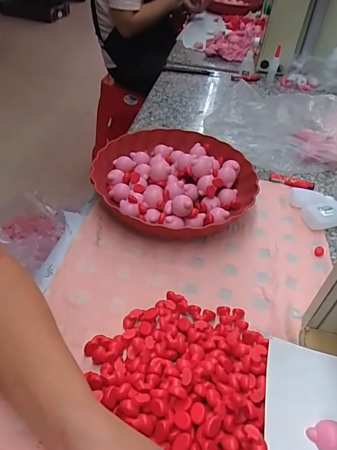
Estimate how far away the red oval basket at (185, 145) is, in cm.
54.2
